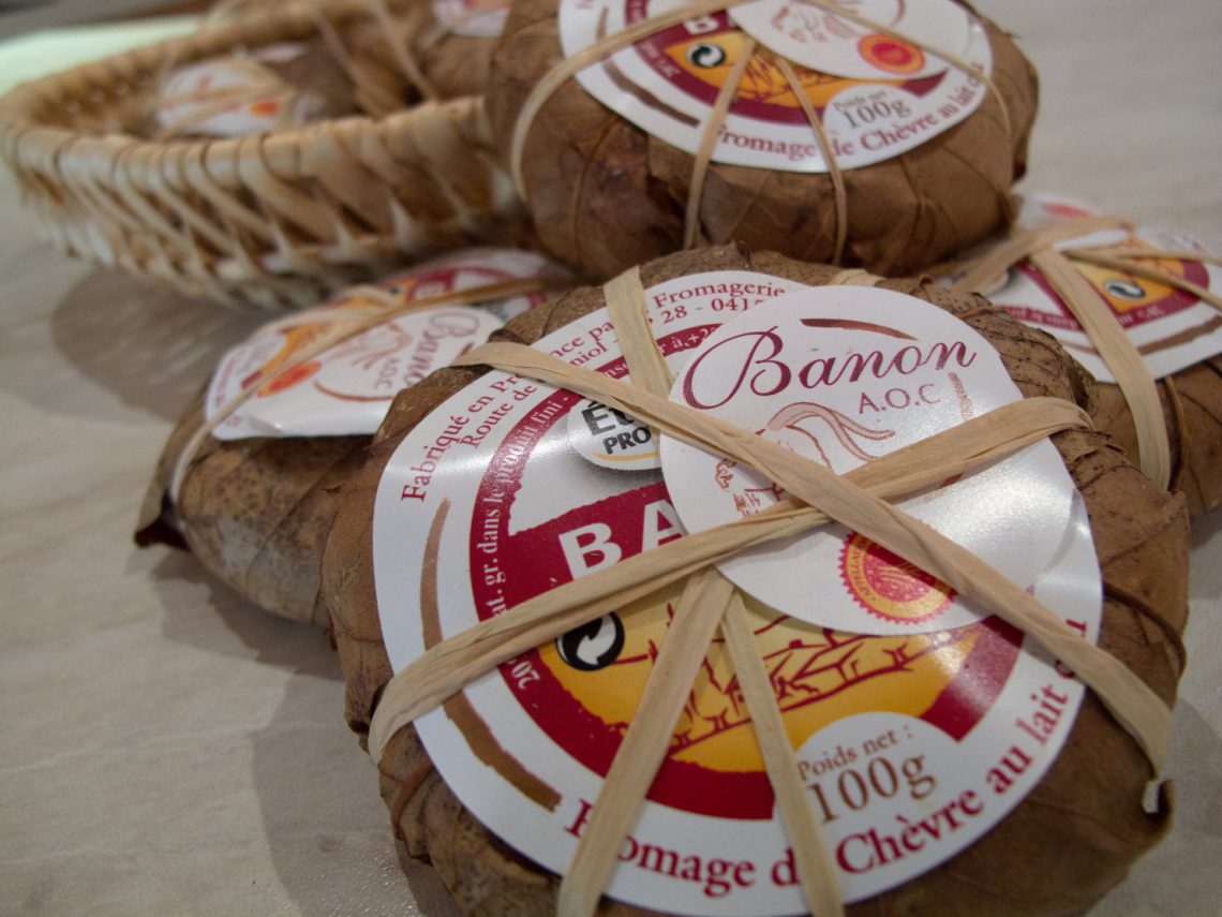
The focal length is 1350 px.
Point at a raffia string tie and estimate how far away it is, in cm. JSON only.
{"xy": [345, 330], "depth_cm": 19.2}
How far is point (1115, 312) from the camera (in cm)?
17.6
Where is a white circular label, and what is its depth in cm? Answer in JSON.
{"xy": [849, 429], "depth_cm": 14.3}
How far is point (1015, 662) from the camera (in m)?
0.131
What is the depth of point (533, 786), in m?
0.131
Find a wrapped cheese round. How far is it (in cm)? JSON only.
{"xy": [315, 417], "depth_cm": 17.4}
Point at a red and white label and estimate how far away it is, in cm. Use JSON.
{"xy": [366, 356], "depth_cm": 18.4}
